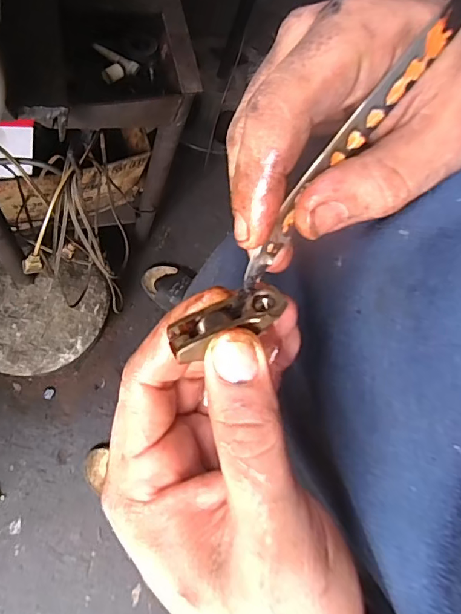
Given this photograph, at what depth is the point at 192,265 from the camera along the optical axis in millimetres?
1424

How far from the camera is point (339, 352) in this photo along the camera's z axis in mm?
251

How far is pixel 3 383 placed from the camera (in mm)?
1205

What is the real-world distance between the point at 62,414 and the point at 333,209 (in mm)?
1250

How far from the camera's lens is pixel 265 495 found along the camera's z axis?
15.6 centimetres

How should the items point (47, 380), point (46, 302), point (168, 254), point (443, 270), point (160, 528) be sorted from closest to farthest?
point (160, 528), point (443, 270), point (46, 302), point (47, 380), point (168, 254)

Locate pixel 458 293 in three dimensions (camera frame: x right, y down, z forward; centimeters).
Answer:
(9.5, -1.4, 23.3)

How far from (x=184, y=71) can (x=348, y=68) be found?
533mm

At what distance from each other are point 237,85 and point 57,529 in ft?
4.504

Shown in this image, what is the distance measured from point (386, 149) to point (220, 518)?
130 mm

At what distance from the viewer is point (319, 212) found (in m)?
0.156

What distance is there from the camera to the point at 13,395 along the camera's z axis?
1219mm

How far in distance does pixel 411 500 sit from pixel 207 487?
0.325 ft

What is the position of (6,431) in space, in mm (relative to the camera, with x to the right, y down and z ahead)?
(-599, 305, 1213)

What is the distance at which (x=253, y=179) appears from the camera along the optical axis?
0.461 ft

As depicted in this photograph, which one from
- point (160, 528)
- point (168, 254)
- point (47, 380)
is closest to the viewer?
point (160, 528)

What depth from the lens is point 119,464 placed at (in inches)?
6.89

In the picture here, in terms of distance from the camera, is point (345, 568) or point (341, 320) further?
point (341, 320)

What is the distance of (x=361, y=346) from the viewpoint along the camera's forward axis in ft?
0.802

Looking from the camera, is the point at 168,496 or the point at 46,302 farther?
the point at 46,302

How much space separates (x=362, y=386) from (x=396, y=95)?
0.136 metres

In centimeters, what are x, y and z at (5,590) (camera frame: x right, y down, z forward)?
(-55.9, 64.2, 121.1)
